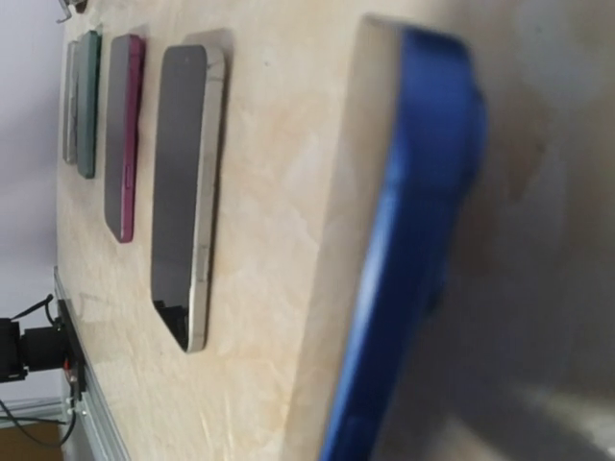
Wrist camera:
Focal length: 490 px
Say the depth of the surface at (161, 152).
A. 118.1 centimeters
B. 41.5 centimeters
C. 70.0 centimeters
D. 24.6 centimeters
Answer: D
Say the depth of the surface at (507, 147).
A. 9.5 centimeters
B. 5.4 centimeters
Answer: A
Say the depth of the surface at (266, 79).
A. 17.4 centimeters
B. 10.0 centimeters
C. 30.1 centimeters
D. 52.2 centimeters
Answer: A
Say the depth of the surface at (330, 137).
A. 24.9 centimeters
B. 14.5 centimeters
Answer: B
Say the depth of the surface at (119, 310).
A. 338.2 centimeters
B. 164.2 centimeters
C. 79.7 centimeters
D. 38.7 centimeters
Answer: D
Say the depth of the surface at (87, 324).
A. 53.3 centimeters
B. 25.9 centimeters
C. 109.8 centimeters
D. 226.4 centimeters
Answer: A
